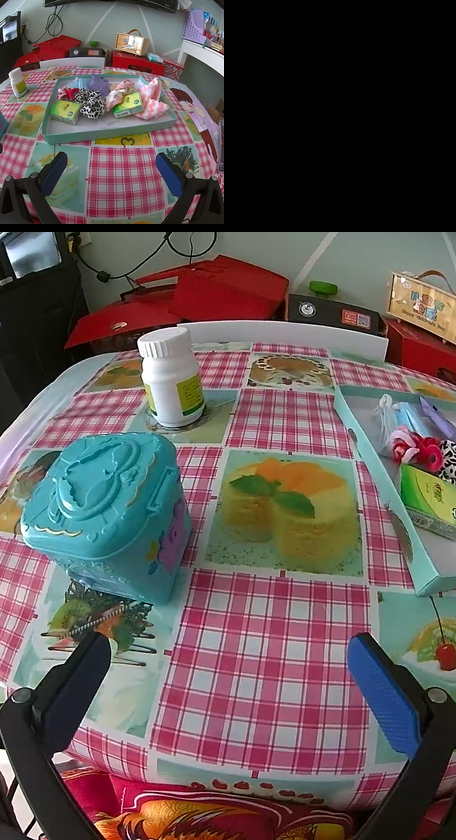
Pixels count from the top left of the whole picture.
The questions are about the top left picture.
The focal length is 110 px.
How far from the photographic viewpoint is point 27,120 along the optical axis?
20.8 cm

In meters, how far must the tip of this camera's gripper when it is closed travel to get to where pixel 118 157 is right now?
0.057

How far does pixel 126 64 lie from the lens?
1.868 ft

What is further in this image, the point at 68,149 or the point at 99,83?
the point at 99,83

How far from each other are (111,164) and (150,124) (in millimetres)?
107

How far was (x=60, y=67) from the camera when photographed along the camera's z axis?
465 mm

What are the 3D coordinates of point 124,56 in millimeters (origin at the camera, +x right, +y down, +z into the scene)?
(75, -327, 561)

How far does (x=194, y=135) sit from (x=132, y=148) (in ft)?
0.639

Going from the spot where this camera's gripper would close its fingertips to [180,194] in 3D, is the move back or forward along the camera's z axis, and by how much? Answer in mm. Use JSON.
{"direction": "back", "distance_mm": 80}

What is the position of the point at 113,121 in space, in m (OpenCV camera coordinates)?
(0.003, 0.021, 0.229)

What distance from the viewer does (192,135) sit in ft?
0.722

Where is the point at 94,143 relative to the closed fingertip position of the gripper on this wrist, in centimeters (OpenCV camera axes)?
(-3.3, 1.1, 6.2)

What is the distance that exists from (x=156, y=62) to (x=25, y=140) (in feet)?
2.451

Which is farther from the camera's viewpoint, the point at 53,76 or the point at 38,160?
the point at 53,76

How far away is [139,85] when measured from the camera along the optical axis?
0.374 metres

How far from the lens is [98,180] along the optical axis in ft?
0.450

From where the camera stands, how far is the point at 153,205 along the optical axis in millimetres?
106

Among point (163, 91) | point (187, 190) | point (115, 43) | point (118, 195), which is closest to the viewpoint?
point (187, 190)

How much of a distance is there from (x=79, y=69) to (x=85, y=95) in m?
0.264

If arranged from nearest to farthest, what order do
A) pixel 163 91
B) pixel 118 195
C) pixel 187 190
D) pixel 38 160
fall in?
pixel 187 190 < pixel 118 195 < pixel 38 160 < pixel 163 91

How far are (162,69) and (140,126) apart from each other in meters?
0.563

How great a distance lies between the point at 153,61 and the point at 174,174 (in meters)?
0.689

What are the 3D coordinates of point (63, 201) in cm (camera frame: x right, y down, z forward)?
(-7.1, 12.9, 10.0)

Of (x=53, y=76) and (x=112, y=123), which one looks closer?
(x=112, y=123)

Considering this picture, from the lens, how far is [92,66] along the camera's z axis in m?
0.477

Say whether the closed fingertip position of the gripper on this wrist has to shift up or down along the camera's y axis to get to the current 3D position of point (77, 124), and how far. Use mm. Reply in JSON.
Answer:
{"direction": "up", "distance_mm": 23}

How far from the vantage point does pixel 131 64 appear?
0.570m
